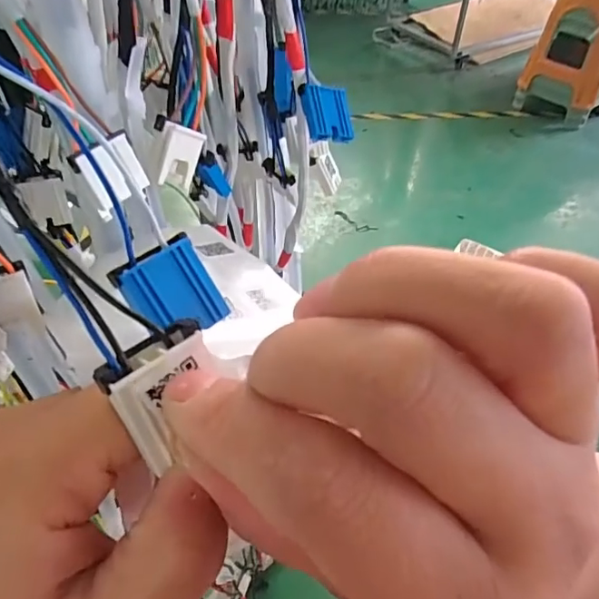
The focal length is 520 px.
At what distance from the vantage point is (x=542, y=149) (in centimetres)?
214.8

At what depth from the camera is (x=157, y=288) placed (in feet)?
0.467

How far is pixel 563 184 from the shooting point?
2.134 meters

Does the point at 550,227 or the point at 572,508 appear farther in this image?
the point at 550,227

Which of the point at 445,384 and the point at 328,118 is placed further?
the point at 328,118

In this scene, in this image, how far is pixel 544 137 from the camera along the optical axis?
7.346 ft

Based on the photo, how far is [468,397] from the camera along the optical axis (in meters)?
0.078

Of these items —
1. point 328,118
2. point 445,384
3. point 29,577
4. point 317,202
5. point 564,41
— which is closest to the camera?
point 445,384

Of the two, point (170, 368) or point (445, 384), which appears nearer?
point (445, 384)

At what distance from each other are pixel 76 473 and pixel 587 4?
8.501 feet

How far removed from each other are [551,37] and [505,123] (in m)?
0.376

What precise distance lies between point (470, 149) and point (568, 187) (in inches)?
17.59

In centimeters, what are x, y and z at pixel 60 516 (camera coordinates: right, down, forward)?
(-4.9, 4.5, 10.7)

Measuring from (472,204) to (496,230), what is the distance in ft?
0.528

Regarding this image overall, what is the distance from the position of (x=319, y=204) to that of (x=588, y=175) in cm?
113.3

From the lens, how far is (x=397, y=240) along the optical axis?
175.1 centimetres

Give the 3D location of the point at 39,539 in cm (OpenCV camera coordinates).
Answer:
(-5.1, 4.7, 10.3)

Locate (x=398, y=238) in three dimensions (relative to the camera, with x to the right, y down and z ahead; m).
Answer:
(0.339, -0.209, 1.782)

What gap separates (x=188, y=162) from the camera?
0.751ft

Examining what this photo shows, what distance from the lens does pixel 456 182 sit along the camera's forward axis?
6.867ft

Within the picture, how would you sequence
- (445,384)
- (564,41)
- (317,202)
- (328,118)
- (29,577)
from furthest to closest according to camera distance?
(564,41), (317,202), (328,118), (29,577), (445,384)

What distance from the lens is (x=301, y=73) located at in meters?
0.252

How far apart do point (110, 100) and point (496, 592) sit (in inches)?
7.65
